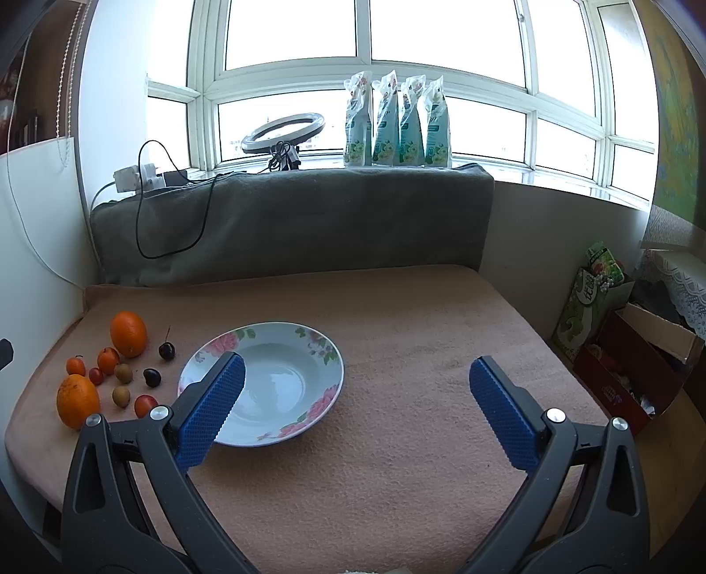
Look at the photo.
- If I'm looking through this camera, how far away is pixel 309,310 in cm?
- ~40.3 cm
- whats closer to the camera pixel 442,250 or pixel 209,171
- pixel 442,250
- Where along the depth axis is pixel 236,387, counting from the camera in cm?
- ~9.7 cm
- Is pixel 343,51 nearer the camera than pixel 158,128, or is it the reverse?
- pixel 158,128
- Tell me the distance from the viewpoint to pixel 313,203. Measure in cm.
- ~41.5 cm
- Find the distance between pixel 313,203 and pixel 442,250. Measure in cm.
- ~24.6 cm
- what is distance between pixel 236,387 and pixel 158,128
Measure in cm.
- ~106.7 cm
